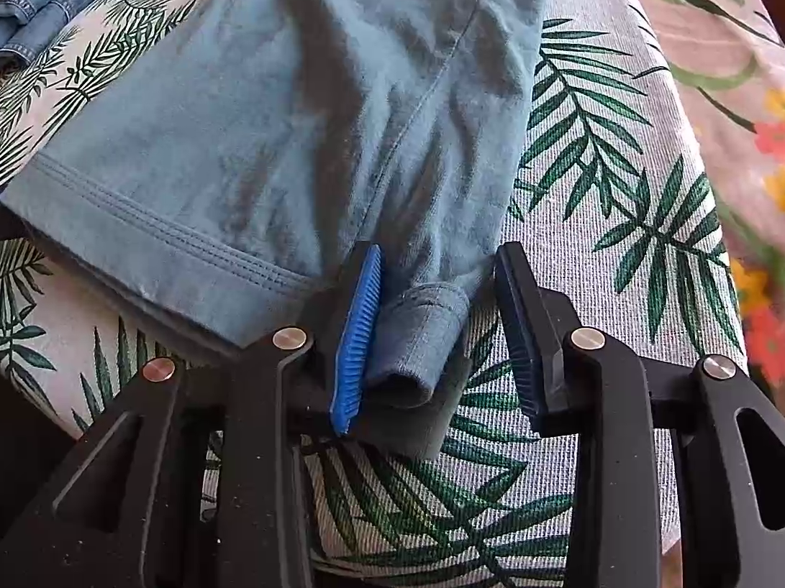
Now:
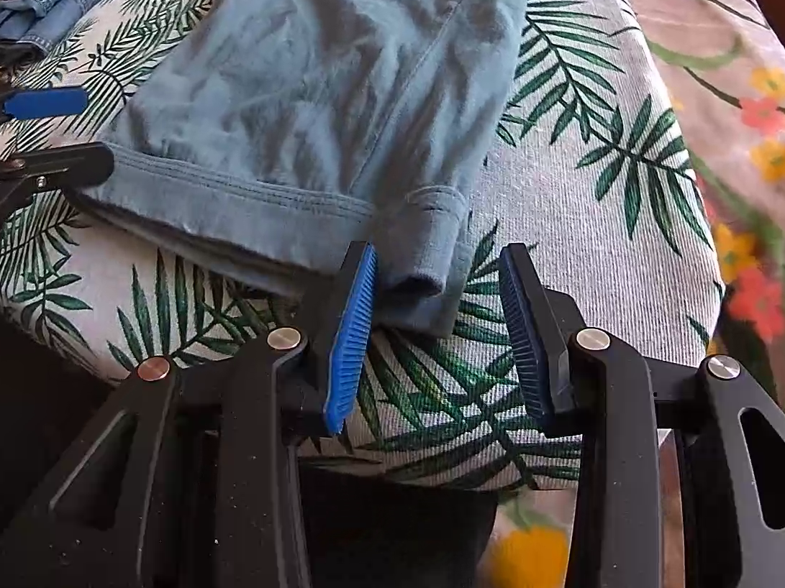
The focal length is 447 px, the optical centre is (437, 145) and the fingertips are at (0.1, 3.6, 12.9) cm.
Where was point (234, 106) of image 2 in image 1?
[206, 142]
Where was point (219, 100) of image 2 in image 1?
[191, 134]
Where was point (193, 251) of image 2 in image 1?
[152, 323]
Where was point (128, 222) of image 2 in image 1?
[85, 275]
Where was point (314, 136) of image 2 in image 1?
[293, 196]
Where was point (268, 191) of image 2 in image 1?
[238, 261]
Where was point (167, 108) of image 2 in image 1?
[134, 140]
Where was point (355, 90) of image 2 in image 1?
[340, 140]
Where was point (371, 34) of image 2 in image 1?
[359, 67]
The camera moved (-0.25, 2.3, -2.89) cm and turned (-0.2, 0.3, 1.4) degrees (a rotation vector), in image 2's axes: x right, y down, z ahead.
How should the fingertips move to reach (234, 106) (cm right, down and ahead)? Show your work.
Match in image 1: (206, 142)
Lens distortion: too large to triangulate
Depth by eye ≈ 19.2 cm
Right of the camera ≈ -9.4 cm
Down from the camera ≈ -1.8 cm
From the fingertips = (right, down, depth) − fingertips = (-9.4, -1.8, 19.2) − (0.1, 3.6, 12.9) = (-9.5, -5.4, 6.3) cm
Would closing now pinch that exact spot? no
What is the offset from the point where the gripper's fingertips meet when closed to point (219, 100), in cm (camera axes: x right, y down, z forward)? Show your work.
Match in image 1: (191, 134)
Lens distortion: too large to triangulate
Depth by eye ≈ 19.3 cm
Right of the camera ≈ -10.3 cm
Down from the camera ≈ -2.1 cm
From the fingertips = (right, down, depth) − fingertips = (-10.3, -2.1, 19.3) − (0.1, 3.6, 12.9) = (-10.4, -5.7, 6.4) cm
Would closing now pinch that exact spot? no
